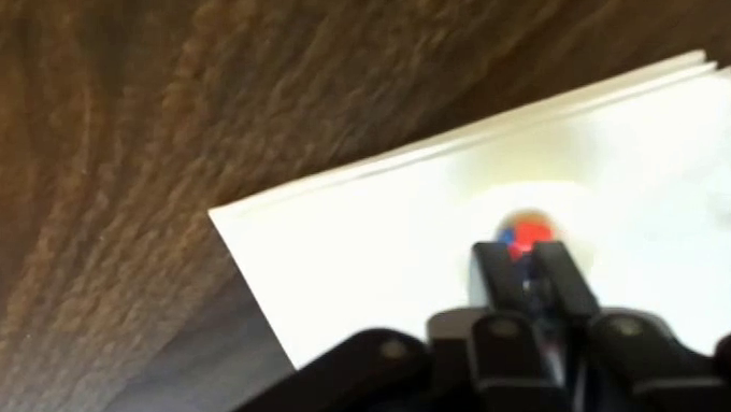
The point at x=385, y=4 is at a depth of 16.6 centimetres.
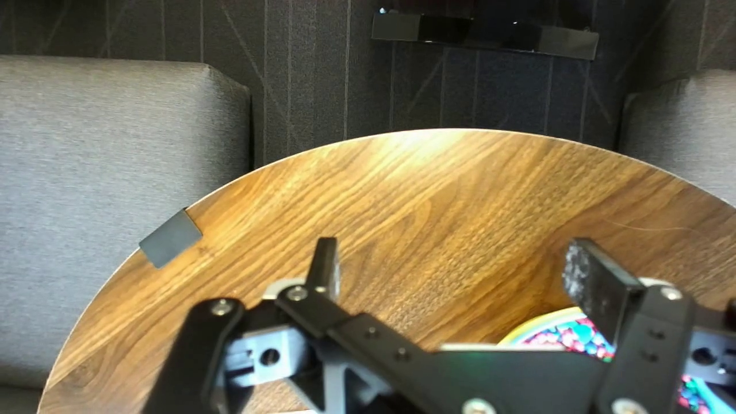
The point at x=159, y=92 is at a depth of 101.0 centimetres.
